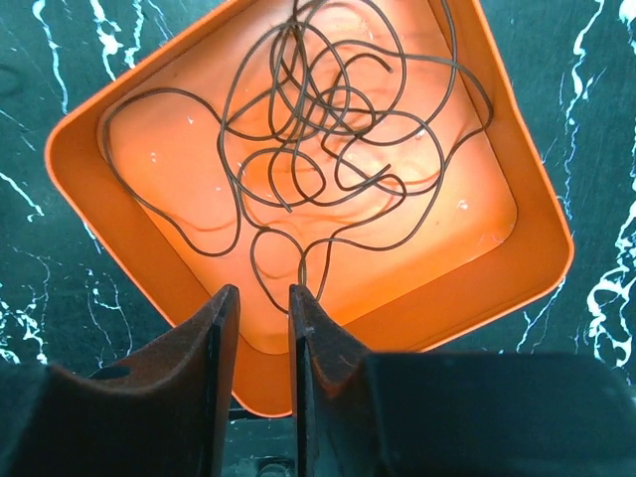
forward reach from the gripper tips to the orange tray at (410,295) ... 61mm.
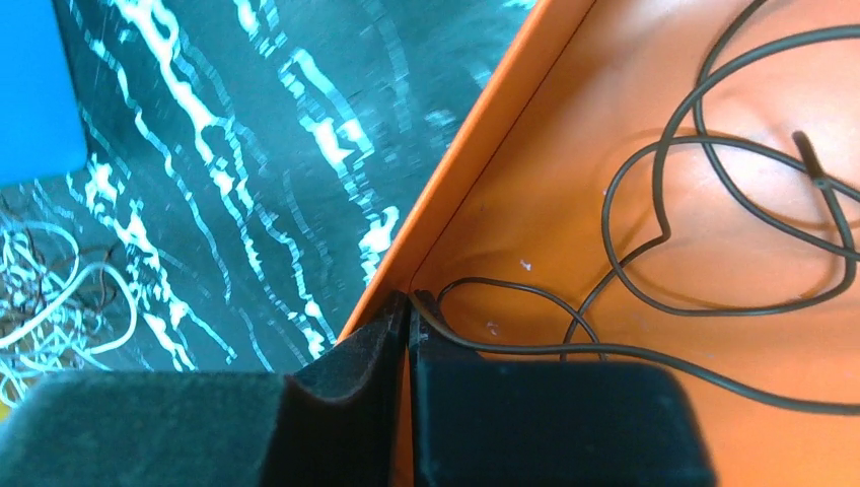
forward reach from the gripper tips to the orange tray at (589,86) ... 21mm.
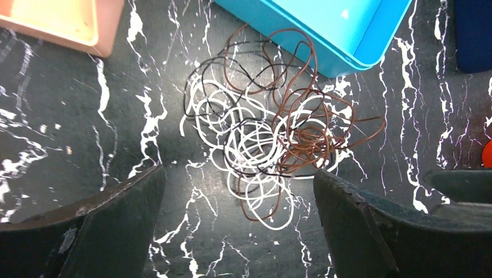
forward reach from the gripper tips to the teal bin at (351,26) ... 207mm.
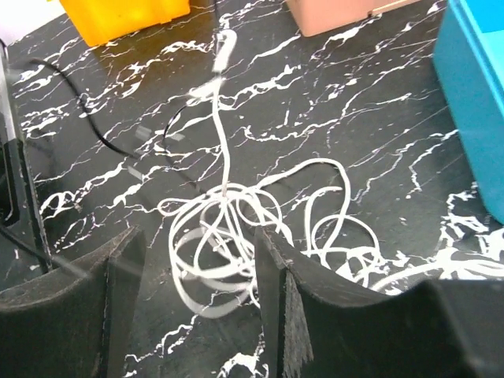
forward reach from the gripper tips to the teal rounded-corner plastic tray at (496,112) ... 77mm.
